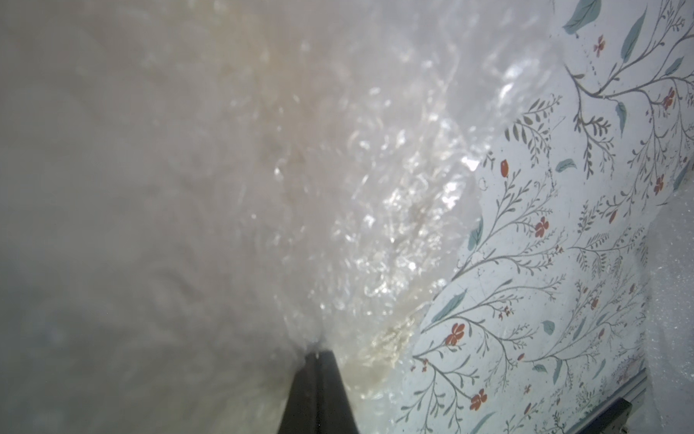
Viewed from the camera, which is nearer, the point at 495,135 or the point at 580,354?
the point at 495,135

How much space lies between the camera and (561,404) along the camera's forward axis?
28.6 centimetres

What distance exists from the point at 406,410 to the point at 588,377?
10.60 inches

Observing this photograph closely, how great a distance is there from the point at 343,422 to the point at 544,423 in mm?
333

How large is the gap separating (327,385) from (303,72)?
8.2 cm

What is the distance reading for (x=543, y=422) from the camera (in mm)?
276

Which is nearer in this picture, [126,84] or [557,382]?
[126,84]

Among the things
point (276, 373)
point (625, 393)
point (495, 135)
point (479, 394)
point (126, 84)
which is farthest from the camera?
point (625, 393)

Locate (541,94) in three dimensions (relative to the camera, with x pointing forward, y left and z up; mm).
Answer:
(142, -101, 60)

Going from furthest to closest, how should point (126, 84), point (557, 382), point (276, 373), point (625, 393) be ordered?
point (625, 393) > point (557, 382) > point (276, 373) > point (126, 84)

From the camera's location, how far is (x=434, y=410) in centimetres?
17.8

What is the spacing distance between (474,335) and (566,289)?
100 millimetres

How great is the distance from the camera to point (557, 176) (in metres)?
0.168

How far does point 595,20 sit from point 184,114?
20.5 cm

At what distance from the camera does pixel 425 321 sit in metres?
0.147

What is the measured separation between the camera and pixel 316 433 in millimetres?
62

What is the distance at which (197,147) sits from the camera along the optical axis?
0.064m

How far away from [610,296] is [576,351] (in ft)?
0.190

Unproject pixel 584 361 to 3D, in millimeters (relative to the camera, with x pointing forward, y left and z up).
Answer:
(282, -242, -139)

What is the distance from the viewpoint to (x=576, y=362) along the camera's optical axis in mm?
273

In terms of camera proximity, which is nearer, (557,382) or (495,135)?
(495,135)

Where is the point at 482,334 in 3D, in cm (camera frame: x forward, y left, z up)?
(18.1, -9.1, -7.5)

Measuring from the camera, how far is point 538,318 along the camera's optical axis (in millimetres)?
210
